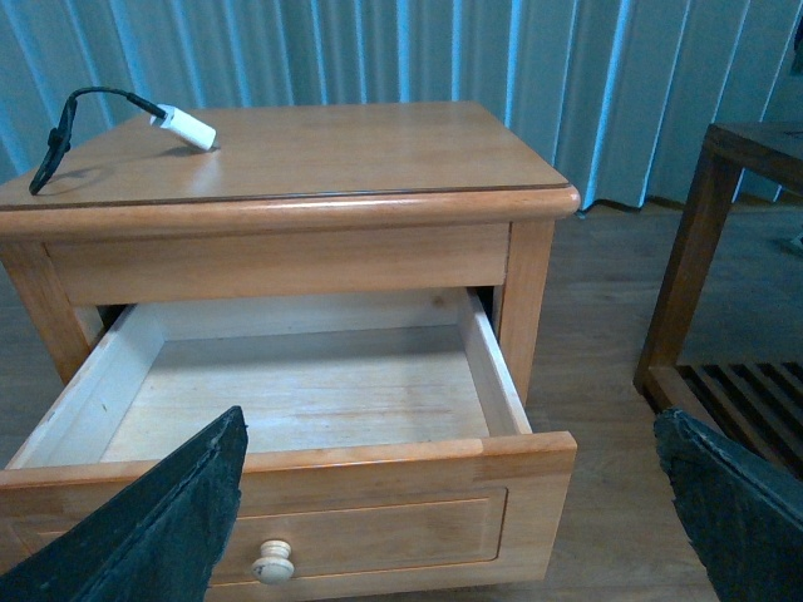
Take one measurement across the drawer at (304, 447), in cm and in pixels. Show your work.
Real size ≈ 35.9 cm
Endpoints: (11, 462), (568, 434)
Size in the image = √((568 − 11)² + (462 − 434)²) = 558 px
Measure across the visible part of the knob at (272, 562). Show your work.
Real size ≈ 2.1 cm
Endpoints: (255, 562), (291, 562)
Size in the image = 291 − 255 = 36 px
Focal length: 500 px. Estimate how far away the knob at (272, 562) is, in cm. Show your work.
Depth = focal length × real size ÷ size in the image = 500 × 2.1 ÷ 36 = 29.2 cm
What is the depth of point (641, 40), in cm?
142.4
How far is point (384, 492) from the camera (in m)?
0.296
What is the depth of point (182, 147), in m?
0.521
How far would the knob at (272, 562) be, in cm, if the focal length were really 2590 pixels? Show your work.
Depth = focal length × real size ÷ size in the image = 2590 × 2.1 ÷ 36 = 151.1 cm
